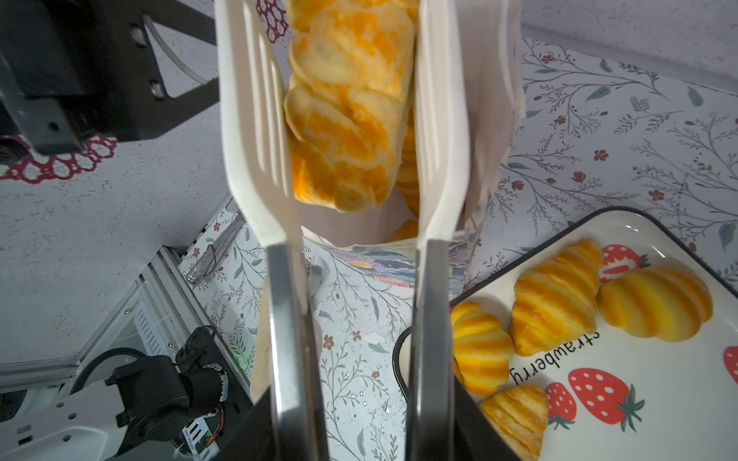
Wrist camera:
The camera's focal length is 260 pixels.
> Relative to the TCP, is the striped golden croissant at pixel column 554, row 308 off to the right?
yes
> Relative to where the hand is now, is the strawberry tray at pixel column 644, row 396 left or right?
right
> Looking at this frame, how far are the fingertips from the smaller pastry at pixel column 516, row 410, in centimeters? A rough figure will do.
27 cm
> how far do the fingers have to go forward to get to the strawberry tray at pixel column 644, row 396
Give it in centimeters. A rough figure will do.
10 cm
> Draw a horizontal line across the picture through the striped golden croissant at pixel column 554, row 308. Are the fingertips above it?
no
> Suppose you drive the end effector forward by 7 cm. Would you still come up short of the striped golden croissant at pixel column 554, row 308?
yes
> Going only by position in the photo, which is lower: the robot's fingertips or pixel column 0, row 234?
the robot's fingertips
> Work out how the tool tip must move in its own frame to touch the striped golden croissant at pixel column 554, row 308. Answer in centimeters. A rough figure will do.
20 cm to the right, then 11 cm down, then 14 cm forward
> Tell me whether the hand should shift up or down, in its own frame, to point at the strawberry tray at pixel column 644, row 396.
down
